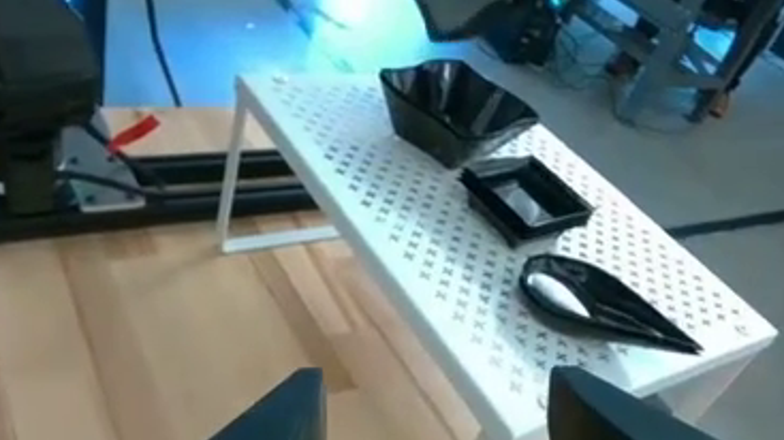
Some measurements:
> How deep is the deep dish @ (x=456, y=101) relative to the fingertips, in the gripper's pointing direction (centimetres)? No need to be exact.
around 40 centimetres
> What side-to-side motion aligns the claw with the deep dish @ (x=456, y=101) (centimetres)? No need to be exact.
right 4 centimetres
